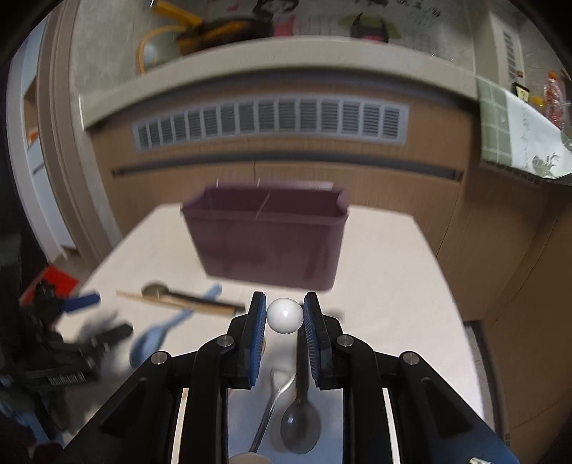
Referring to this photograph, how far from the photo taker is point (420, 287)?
0.257m

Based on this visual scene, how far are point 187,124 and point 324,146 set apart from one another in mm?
281

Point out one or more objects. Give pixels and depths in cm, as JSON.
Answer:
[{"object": "cloth-covered table", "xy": [393, 285], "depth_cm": 26.4}, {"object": "purple caddy", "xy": [268, 243], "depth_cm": 23.0}, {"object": "dark spoon", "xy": [299, 424], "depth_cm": 13.9}, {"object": "thin metal shaft", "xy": [271, 410], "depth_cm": 15.3}]

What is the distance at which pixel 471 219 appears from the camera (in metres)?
0.380

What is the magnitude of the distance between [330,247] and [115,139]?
1.947 ft

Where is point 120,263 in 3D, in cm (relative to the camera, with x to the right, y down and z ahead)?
(-30.1, 3.8, 32.0)

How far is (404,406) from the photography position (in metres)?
0.048

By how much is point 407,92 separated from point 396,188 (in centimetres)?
19.3

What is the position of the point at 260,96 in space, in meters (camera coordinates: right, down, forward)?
(-0.043, -0.262, 0.330)

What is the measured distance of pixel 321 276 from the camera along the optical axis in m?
0.247

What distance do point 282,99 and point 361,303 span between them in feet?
1.145

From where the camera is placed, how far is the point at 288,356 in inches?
7.84

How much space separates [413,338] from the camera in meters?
0.198

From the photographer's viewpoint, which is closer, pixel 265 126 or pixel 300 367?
pixel 300 367

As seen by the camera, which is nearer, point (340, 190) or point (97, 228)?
point (340, 190)

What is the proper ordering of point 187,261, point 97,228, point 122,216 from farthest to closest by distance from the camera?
point 122,216 > point 97,228 > point 187,261

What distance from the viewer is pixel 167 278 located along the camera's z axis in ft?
0.955

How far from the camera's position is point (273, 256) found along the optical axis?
9.46 inches
